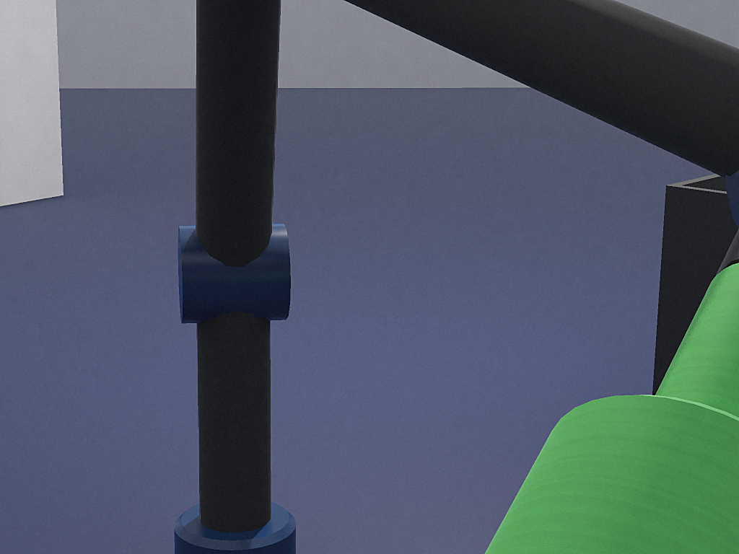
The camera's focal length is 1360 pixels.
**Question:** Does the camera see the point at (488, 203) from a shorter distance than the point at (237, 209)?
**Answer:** Nope

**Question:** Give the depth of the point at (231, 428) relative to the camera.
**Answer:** Approx. 760 mm

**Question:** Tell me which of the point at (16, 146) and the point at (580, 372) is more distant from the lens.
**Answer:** The point at (16, 146)

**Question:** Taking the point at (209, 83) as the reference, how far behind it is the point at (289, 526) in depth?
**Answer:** Approx. 108 mm

